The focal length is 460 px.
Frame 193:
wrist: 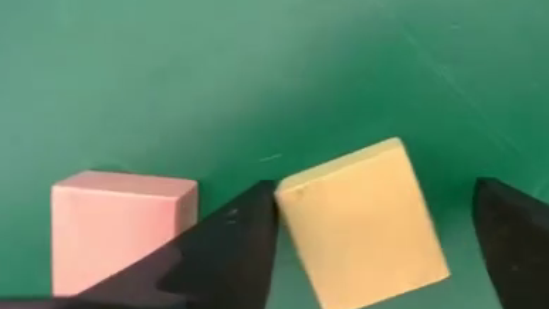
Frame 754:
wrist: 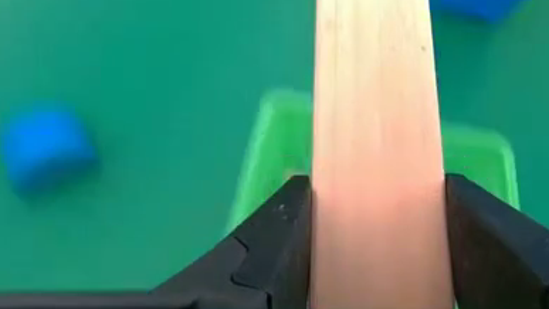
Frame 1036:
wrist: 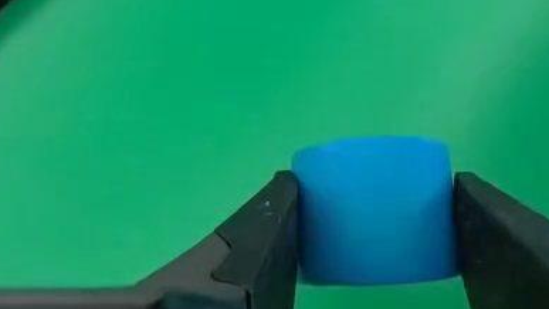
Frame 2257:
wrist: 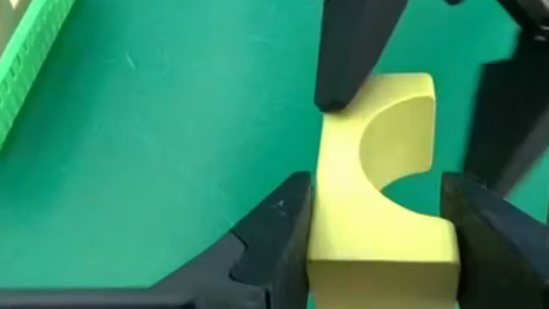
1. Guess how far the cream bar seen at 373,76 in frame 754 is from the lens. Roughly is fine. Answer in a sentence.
Along the camera's viewing axis, the cream bar seen at 373,76 in frame 754 is 0.10 m out.
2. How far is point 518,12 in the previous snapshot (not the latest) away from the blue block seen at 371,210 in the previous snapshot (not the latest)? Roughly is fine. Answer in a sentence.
A straight line from point 518,12 in the previous snapshot (not the latest) to the blue block seen at 371,210 in the previous snapshot (not the latest) would be 0.17 m long.
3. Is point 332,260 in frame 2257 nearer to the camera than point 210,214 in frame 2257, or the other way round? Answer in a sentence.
Between point 332,260 in frame 2257 and point 210,214 in frame 2257, the nearer to the camera turns out to be point 332,260 in frame 2257.
